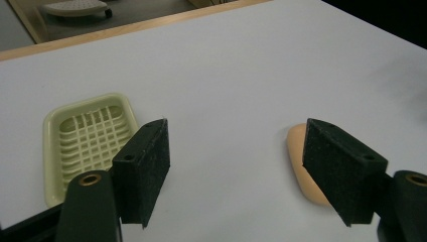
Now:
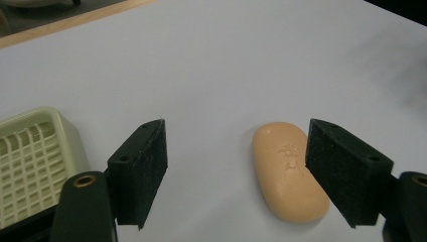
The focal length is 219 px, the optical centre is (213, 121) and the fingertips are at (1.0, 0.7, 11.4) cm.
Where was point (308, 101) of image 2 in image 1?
[334, 109]
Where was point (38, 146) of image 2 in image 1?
[108, 124]
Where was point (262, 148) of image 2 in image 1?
[295, 144]
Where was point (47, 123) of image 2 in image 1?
[115, 107]
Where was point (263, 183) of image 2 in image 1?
[297, 171]
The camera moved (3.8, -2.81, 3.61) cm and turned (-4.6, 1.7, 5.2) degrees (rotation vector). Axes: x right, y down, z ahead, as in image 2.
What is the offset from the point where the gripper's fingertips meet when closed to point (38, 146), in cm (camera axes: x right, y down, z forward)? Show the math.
Same point in image 1: (108, 124)
Lens distortion: small
Corrected for the turn = (108, 124) rotated by (4.6, -1.7, -5.2) degrees = (100, 116)
Shift in x = 100 - 38 = 62 px
Pixels from centre = 100 - 213 = -113 px
Depth = (focal length * move right - pixels from centre * move ahead) / shift = (219 * 3.8 - (-113) * 3.61) / 62 = (832.2 - (-407.93)) / 62 = 1240.13 / 62 = 20.0 cm
Right of the camera ~ -16.1 cm
Down from the camera ~ 2.4 cm
Offset = (right, down, depth) - fingertips = (-16.1, 2.4, 20.0) - (1.0, 0.7, 11.4) = (-17.1, 1.7, 8.6) cm
Between the fingers? no
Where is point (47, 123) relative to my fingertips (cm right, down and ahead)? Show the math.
Same point in image 1: (115, 107)
Lens distortion: small
Corrected for the turn = (115, 107) rotated by (4.6, -1.7, -5.2) degrees = (105, 98)
Shift in x = 105 - 47 = 58 px
Pixels from centre = 105 - 213 = -108 px
Depth = (focal length * move right - pixels from centre * move ahead) / shift = (219 * 3.8 - (-108) * 3.61) / 58 = (832.2 - (-389.88)) / 58 = 1222.08 / 58 = 21.1 cm
Right of the camera ~ -16.2 cm
Down from the camera ~ 0.2 cm
Offset = (right, down, depth) - fingertips = (-16.2, 0.2, 21.1) - (1.0, 0.7, 11.4) = (-17.2, -0.5, 9.7) cm
Between the fingers? no
